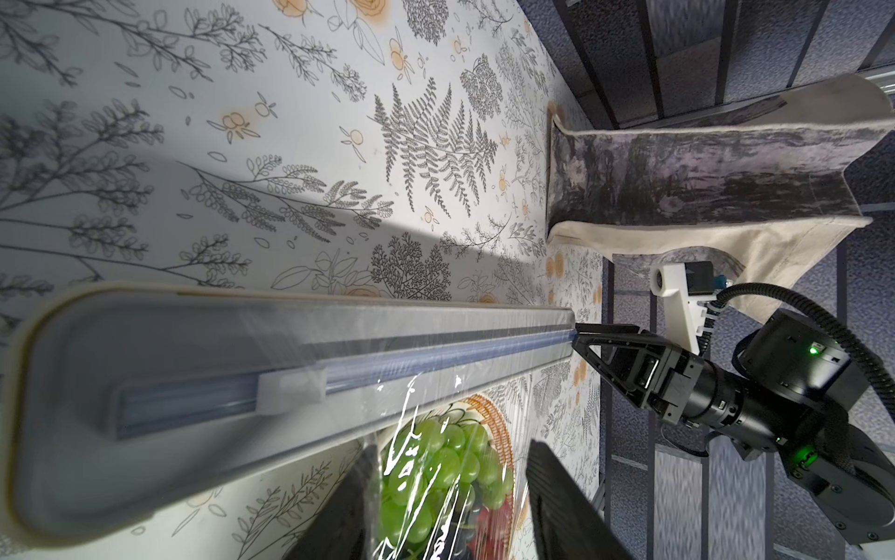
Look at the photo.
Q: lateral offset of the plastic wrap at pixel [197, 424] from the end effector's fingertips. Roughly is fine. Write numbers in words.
left seven centimetres
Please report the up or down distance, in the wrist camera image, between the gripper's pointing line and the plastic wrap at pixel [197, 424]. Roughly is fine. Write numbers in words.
up two centimetres
